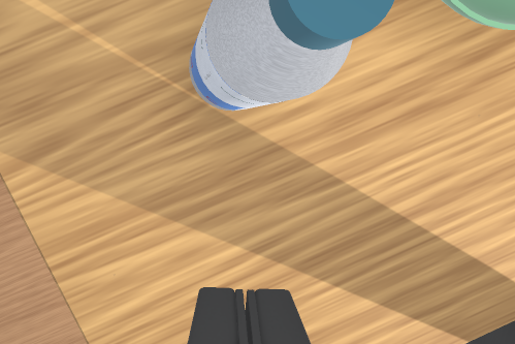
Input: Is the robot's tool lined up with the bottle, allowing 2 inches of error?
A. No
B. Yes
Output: A
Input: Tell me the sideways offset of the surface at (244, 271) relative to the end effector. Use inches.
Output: 0.6 inches right
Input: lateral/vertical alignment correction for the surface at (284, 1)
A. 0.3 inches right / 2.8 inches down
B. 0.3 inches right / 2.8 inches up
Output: B
